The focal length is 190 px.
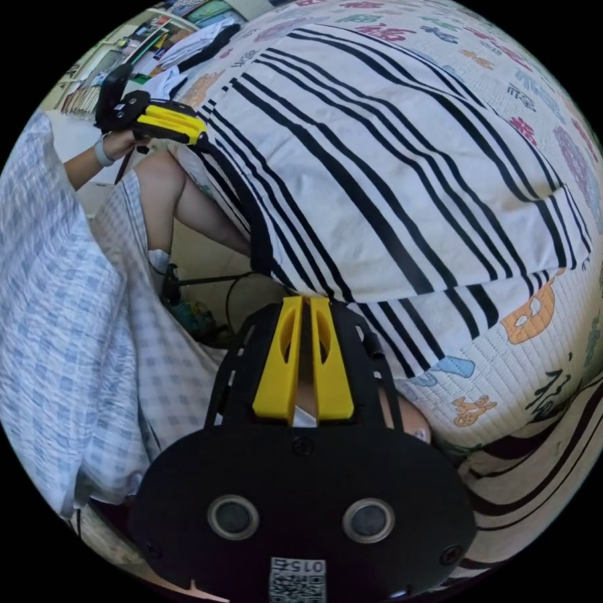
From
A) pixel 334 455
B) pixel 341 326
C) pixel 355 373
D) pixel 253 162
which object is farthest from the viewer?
pixel 253 162

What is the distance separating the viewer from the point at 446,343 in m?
0.121

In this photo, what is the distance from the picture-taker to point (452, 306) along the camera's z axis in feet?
0.386

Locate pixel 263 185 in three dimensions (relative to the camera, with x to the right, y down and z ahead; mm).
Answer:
(-39, -120, 169)

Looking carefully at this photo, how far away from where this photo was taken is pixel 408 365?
137 mm

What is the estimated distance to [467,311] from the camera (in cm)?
11.2

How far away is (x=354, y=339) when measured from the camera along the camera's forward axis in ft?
0.280

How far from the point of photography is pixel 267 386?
6.7 cm

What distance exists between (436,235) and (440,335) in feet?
0.257

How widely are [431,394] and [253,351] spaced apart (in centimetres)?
17.5

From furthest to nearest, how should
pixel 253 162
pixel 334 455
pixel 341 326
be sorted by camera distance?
pixel 253 162
pixel 341 326
pixel 334 455

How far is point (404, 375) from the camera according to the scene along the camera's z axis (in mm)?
139

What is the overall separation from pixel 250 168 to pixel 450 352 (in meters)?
0.265

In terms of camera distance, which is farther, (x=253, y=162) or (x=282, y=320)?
(x=253, y=162)

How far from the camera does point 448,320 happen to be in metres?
0.120

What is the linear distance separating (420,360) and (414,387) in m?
0.040

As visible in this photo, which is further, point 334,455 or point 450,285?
point 450,285

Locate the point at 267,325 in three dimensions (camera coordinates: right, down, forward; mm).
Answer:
(-18, 12, 95)

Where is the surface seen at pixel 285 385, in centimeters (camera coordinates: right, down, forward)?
(-0.6, 3.2, 6.7)

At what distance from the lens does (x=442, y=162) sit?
0.092 m

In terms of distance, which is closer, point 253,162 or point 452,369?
point 452,369

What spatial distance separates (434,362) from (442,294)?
0.184 feet

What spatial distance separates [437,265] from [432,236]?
0.021 meters
